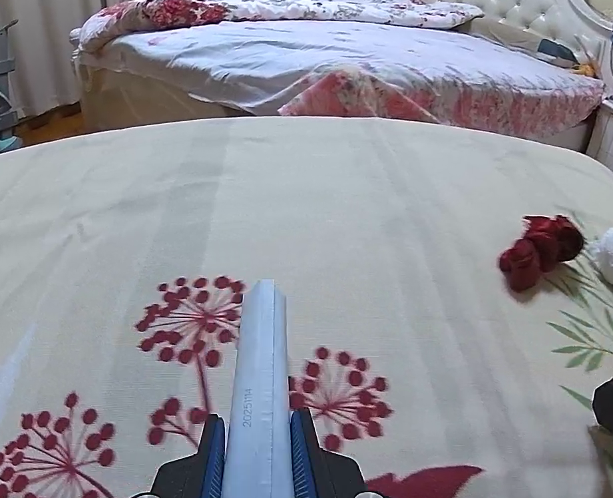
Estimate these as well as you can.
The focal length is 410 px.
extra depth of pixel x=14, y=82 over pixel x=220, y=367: 176.8 centimetres
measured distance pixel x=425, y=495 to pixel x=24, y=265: 22.6 centimetres
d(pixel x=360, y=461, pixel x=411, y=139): 28.7 centimetres
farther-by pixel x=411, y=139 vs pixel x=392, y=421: 20.9 centimetres
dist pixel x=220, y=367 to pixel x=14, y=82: 272.3 centimetres
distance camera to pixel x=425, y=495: 11.2 centimetres
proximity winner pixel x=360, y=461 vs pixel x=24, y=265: pixel x=360, y=461
